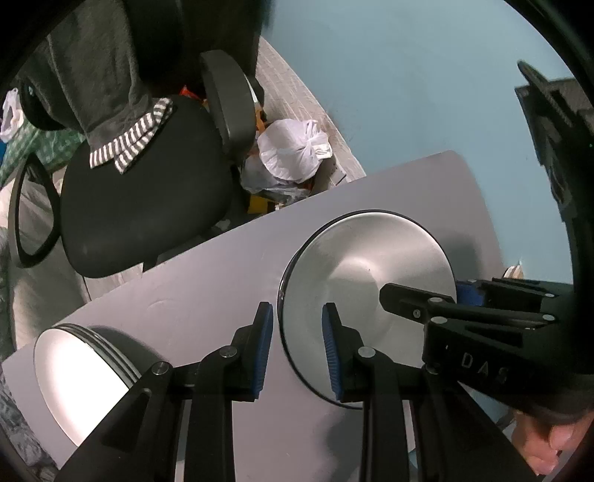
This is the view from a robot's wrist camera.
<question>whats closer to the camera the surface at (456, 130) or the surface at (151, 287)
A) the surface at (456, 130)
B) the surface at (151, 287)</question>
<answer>B</answer>
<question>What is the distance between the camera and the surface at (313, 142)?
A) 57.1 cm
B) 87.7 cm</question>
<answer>A</answer>
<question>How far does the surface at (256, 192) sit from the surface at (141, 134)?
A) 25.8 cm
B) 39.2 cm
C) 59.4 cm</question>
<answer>B</answer>
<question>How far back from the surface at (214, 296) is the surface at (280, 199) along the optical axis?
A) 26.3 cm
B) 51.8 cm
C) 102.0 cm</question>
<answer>B</answer>
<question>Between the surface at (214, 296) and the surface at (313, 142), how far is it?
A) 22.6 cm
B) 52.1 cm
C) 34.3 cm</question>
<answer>B</answer>
